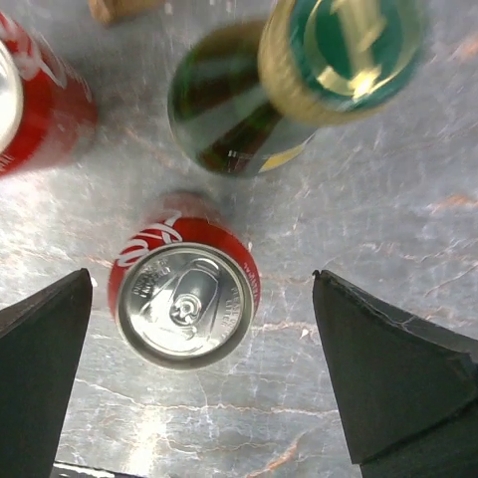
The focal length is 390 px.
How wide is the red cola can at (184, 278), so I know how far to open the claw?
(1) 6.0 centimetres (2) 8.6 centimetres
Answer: 1
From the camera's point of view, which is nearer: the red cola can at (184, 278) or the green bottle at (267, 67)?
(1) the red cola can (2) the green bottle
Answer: 2
